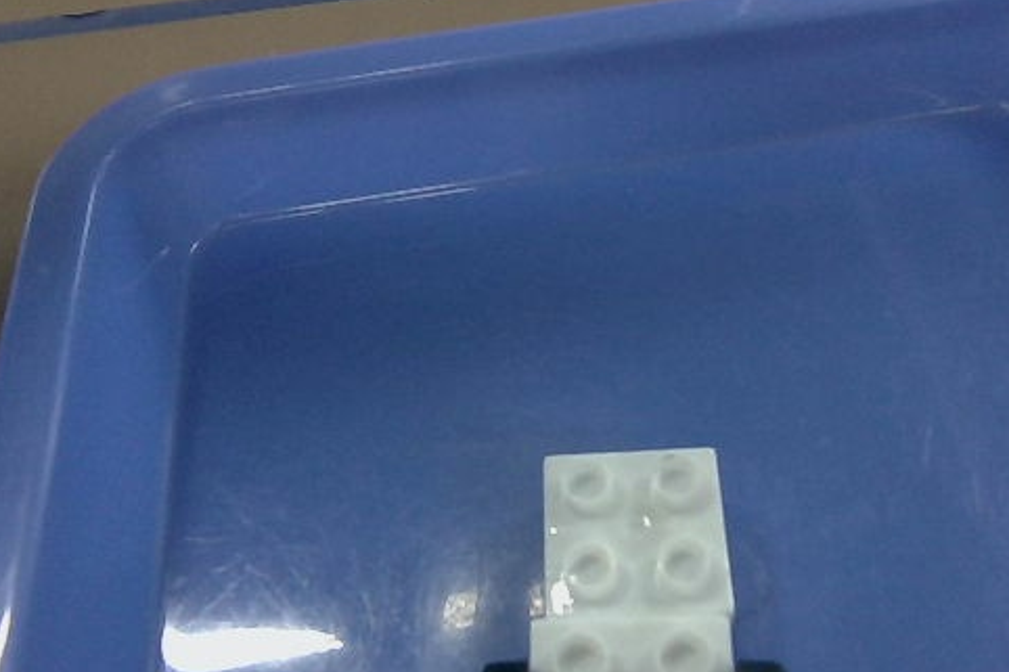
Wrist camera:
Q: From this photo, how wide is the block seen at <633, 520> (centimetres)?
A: Approximately 3.1 cm.
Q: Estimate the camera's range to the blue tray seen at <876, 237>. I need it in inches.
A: Estimated at 9.1 in.
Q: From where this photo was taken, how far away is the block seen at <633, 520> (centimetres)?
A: It's 17.1 cm away.
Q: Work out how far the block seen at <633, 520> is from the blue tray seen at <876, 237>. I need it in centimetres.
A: My estimate is 10.4 cm.
